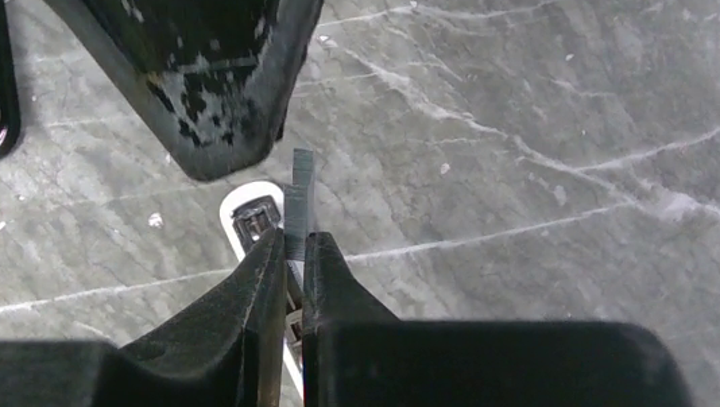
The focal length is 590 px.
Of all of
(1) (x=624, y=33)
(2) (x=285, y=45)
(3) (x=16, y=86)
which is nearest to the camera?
(2) (x=285, y=45)

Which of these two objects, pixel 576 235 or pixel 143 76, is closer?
pixel 143 76

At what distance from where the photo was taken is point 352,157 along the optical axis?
10.33 inches

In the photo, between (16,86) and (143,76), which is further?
(16,86)

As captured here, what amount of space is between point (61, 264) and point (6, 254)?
0.082 ft

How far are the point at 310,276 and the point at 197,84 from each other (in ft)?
0.16

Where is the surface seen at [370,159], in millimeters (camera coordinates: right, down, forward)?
(4, -20, 263)

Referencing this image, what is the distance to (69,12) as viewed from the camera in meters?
0.07

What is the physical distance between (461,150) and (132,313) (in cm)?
16.5

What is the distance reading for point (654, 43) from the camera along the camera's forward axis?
27.0cm

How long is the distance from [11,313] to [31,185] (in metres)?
0.06

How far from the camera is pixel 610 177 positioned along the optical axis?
27.4cm

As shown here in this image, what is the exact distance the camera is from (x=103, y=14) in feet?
0.21

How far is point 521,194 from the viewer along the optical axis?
0.890 feet

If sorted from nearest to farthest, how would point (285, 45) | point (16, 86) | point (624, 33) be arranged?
point (285, 45) < point (16, 86) < point (624, 33)

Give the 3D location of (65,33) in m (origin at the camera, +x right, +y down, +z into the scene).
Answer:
(-0.130, -0.075, 0.245)

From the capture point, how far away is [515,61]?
265 millimetres

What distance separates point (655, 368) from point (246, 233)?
0.23 meters

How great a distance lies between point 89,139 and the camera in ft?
0.82

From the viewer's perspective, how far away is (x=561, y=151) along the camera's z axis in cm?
27.1

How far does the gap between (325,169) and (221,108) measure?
188 millimetres

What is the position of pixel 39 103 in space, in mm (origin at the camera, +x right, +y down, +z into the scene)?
(-142, -44, 247)

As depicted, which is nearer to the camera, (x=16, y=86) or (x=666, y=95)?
(x=16, y=86)
